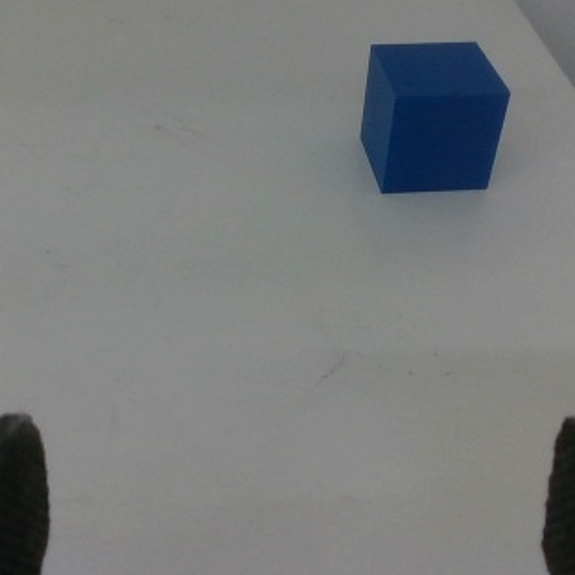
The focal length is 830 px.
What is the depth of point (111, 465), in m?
0.265
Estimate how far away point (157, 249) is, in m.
0.351
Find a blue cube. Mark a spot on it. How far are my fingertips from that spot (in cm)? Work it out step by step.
Where the fingertips would meet: pixel (297, 477), depth ≈ 11.9 cm
Blue cube: pixel (434, 115), depth ≈ 35.7 cm
Forward = object depth - fingertip depth = 35.7 - 11.9 = 23.8 cm
Right of the fingertips ≈ 7.3 cm
Down from the fingertips ≈ -9.1 cm
Distance = sqrt(forward^2 + right^2 + down^2) = sqrt(23.8^2 + 7.3^2 + (-9.1)^2) = 26.5 cm
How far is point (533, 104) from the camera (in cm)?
45.6
